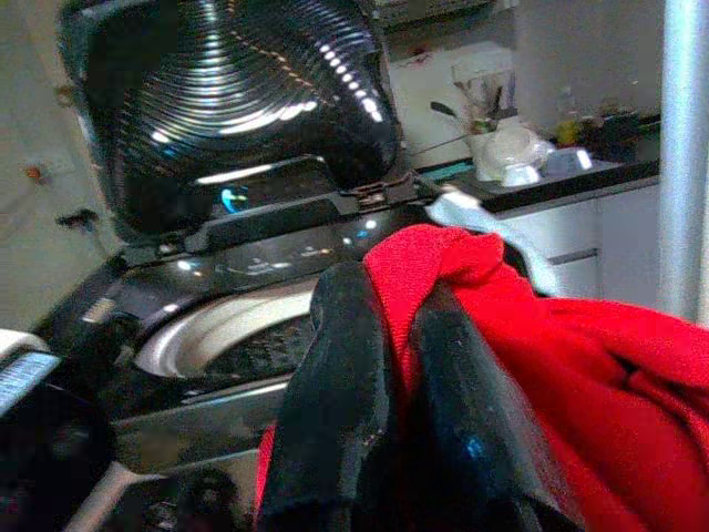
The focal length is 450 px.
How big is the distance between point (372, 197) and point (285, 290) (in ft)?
0.851

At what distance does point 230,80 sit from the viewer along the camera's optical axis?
2.082ft

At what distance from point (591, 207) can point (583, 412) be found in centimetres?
94.3

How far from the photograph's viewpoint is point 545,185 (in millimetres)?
939

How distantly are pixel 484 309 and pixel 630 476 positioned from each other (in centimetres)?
4.0

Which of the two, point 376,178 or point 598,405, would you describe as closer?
point 598,405

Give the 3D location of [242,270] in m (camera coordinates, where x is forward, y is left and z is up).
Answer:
(0.752, 0.187, -0.020)

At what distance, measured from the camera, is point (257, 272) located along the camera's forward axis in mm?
751

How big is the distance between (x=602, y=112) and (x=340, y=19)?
0.946 m

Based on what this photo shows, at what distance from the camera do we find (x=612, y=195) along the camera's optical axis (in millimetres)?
902

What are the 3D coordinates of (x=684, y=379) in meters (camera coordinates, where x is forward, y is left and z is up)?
(0.088, -0.066, -0.024)

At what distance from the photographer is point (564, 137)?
3.765 ft

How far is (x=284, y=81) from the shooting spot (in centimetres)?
63.9

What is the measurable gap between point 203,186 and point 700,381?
68.8 centimetres

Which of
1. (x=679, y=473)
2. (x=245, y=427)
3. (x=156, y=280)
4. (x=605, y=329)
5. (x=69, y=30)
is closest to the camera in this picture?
(x=679, y=473)

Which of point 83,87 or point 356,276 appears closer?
point 356,276

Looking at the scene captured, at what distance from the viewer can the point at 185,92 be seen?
0.637m

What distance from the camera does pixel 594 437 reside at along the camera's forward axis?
3.45 inches

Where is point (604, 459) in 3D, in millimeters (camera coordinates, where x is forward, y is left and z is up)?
(86, -49, -39)

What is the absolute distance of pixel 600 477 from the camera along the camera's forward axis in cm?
8.4

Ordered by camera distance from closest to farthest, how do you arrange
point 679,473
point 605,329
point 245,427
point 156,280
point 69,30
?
point 679,473, point 605,329, point 245,427, point 69,30, point 156,280

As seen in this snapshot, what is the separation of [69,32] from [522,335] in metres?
0.733
